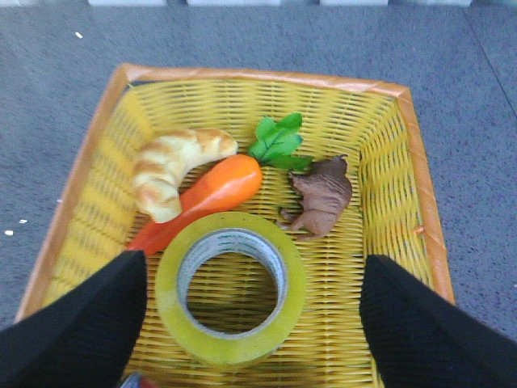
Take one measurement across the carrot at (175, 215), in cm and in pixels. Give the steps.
Real size: about 13.1 cm
Edge pixels: (129, 243), (258, 166)
Apparent size = sqrt((258 - 129)^2 + (243 - 166)^2) = 150 px
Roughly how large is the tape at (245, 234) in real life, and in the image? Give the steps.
Real size: about 11.1 cm
Edge pixels: (180, 345), (281, 230)
Apparent size = sqrt((281 - 180)^2 + (345 - 230)^2) = 153 px
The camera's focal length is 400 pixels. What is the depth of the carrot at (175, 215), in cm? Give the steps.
Distance = focal length * real size / apparent size = 400 * 13.1 / 150 = 34.9 cm
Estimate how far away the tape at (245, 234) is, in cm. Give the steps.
Distance = focal length * real size / apparent size = 400 * 11.1 / 153 = 29.0 cm
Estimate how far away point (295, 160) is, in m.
0.386
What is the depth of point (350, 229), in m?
0.371
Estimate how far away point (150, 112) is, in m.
0.391
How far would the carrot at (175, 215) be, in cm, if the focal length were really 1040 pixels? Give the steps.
Distance = focal length * real size / apparent size = 1040 * 13.1 / 150 = 90.8 cm
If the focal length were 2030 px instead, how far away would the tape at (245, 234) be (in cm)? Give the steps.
Distance = focal length * real size / apparent size = 2030 * 11.1 / 153 = 147.3 cm
